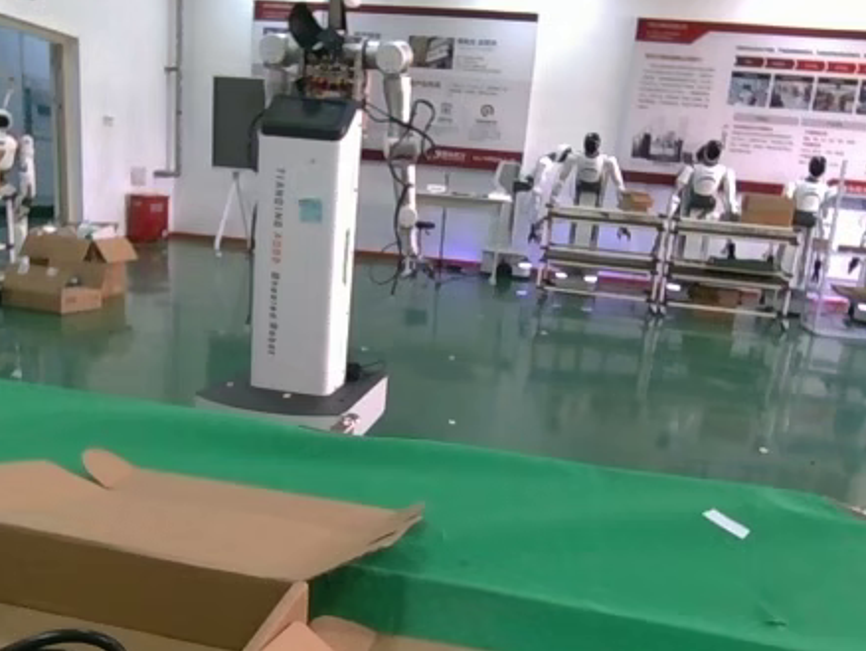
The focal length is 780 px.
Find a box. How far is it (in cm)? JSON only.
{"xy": [762, 210], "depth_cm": 573.8}
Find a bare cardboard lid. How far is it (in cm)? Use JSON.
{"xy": [230, 527], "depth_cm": 56.7}
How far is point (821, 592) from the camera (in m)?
0.56
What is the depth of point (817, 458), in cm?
317.4
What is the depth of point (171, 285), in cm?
549.3
